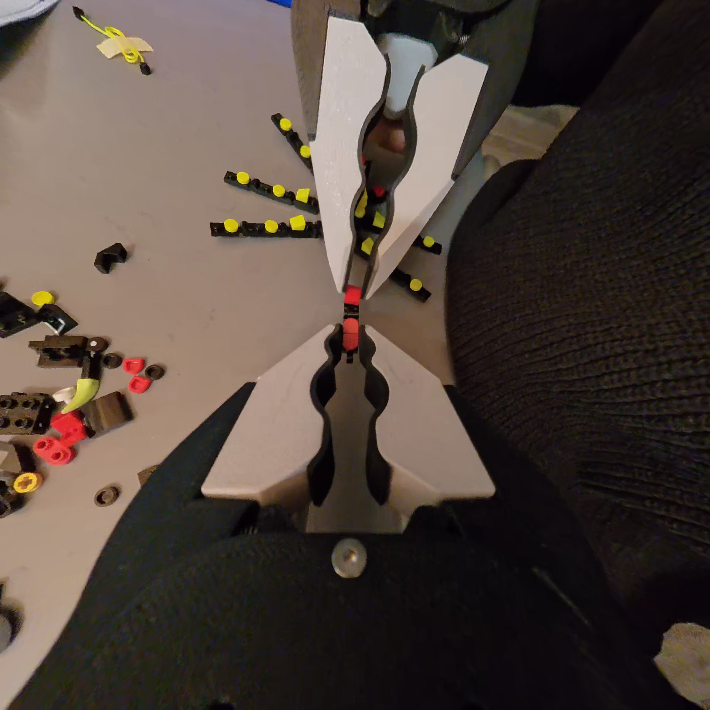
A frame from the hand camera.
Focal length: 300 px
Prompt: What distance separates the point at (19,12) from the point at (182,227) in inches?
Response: My estimate is 7.9 in.

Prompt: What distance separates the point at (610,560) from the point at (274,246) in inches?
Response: My estimate is 10.3 in.

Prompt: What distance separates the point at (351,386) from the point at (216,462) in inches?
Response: My estimate is 4.3 in.

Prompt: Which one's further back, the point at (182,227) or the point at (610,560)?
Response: The point at (182,227) is deeper.

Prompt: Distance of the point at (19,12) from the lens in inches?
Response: 8.1 in, roughly.

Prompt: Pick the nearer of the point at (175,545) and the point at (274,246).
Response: The point at (175,545), I think.

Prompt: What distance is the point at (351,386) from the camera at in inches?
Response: Around 6.9 in.

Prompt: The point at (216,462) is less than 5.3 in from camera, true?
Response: yes

